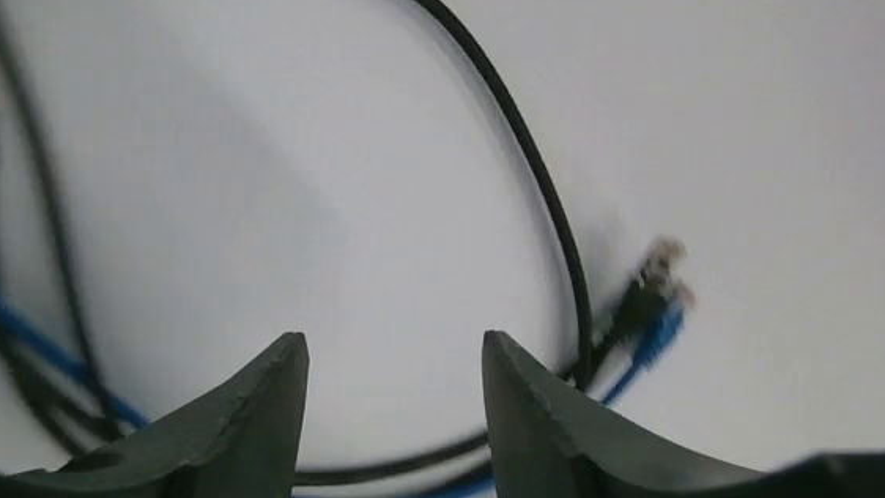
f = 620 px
Q: how far are the fingertips from the blue plug at (660, 339)? Measure in inches. Just the number.
7.5
